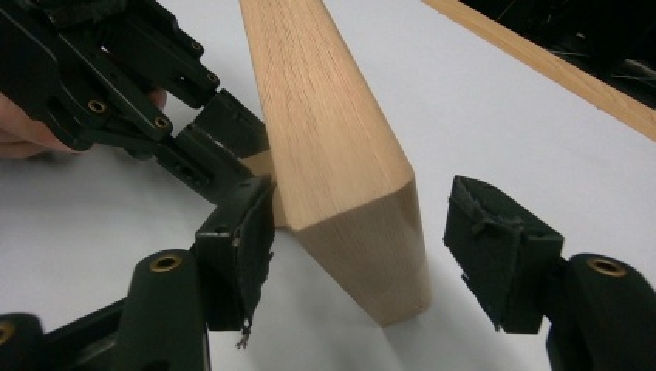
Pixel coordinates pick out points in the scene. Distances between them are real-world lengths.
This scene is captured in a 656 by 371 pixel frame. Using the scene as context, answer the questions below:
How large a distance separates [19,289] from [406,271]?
18.2 cm

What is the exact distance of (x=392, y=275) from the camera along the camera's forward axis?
0.351 feet

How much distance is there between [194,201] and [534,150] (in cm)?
25.0

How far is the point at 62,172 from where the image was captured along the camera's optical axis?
0.668 feet

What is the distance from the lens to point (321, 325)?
16.4 cm

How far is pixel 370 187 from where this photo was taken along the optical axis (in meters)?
0.070

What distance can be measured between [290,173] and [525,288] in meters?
0.056

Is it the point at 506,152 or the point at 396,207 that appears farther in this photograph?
the point at 506,152

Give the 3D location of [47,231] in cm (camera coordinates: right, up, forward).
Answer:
(-15.1, -2.5, 18.0)

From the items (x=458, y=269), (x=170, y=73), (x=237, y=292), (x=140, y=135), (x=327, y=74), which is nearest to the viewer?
(x=237, y=292)

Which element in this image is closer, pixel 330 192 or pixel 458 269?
pixel 330 192

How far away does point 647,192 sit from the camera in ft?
0.800

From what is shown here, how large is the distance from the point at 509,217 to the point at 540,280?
0.014m

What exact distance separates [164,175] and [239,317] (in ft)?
0.545

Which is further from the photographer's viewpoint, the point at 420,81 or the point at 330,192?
the point at 420,81

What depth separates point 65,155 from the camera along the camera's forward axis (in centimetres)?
21.2

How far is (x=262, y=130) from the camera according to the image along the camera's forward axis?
18.0 centimetres

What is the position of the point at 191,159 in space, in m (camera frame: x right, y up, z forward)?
(-0.057, 0.011, 0.140)

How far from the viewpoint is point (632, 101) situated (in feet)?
1.163

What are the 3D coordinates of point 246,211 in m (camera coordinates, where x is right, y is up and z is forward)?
(-0.018, -0.006, 0.076)

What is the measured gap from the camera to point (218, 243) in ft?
0.218

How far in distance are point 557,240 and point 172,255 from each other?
3.04 inches

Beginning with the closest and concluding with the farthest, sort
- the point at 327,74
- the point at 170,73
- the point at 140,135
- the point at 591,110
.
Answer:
the point at 327,74, the point at 140,135, the point at 170,73, the point at 591,110
